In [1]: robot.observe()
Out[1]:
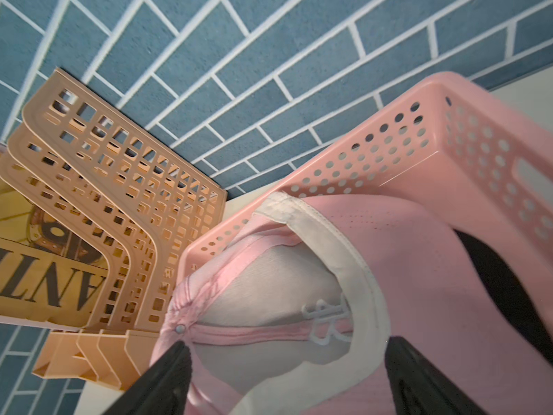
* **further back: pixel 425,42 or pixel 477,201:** Pixel 425,42
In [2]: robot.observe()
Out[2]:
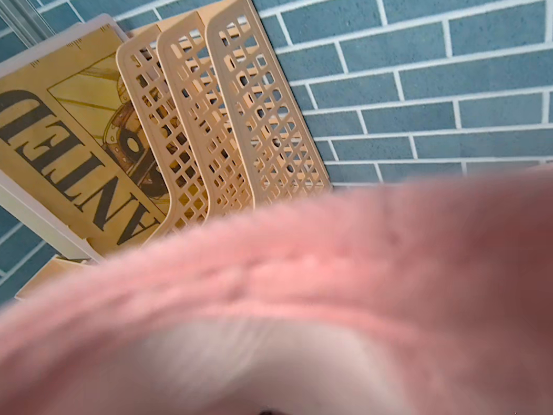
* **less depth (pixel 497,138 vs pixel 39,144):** Pixel 497,138
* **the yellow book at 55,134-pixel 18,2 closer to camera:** The yellow book at 55,134
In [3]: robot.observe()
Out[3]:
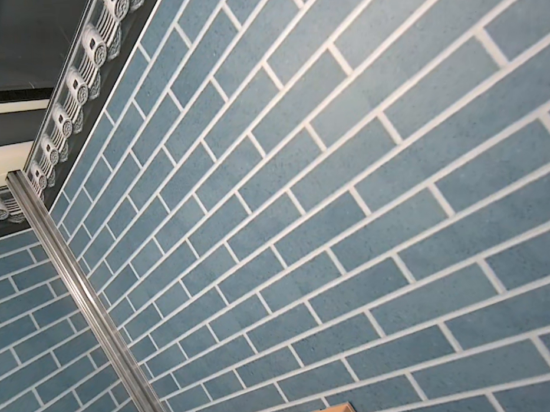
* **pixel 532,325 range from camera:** 44.4cm
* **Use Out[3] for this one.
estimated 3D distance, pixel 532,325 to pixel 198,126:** 42.1cm
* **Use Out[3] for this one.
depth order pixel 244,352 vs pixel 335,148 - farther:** Pixel 244,352
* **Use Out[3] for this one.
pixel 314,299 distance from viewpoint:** 53.9cm
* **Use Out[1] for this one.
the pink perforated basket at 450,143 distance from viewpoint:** 23.1cm
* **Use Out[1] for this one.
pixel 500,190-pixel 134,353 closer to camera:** Pixel 500,190
